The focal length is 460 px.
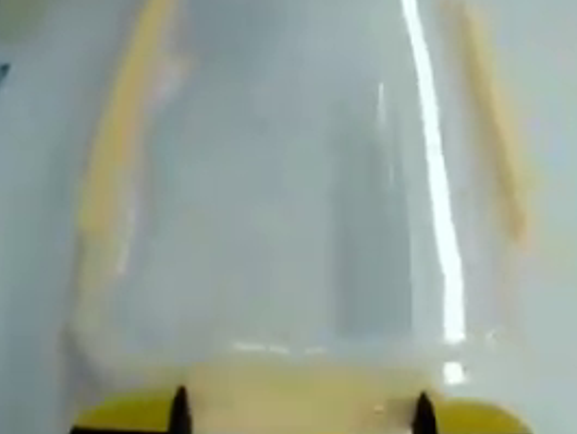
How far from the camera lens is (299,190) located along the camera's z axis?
21.0 centimetres

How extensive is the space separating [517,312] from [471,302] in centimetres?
3.1

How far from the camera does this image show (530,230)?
239 millimetres

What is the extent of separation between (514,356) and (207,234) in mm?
161

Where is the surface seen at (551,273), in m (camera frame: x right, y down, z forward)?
(0.148, 0.034, 0.227)

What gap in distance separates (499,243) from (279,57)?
15.9 centimetres

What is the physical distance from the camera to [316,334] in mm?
182

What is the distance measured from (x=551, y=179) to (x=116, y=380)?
0.891 feet

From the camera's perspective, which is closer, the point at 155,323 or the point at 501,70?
the point at 155,323

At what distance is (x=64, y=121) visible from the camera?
25.8 cm

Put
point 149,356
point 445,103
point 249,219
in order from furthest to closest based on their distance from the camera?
point 445,103 > point 249,219 > point 149,356

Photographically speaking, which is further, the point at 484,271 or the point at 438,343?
the point at 484,271

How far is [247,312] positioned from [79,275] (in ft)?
0.305

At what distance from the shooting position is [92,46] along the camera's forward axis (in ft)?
0.951

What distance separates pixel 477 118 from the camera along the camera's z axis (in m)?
0.268

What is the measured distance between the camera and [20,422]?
175 mm

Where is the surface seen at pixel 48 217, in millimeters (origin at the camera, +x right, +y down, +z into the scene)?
(-131, 1, 226)

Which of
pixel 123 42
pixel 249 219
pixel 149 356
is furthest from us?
pixel 123 42

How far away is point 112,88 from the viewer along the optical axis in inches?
10.68

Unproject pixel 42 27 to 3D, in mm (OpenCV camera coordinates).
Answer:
(-196, -146, 301)

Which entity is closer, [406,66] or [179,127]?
[179,127]

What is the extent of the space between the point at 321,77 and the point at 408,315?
134mm

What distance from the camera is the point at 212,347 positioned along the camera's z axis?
0.582ft
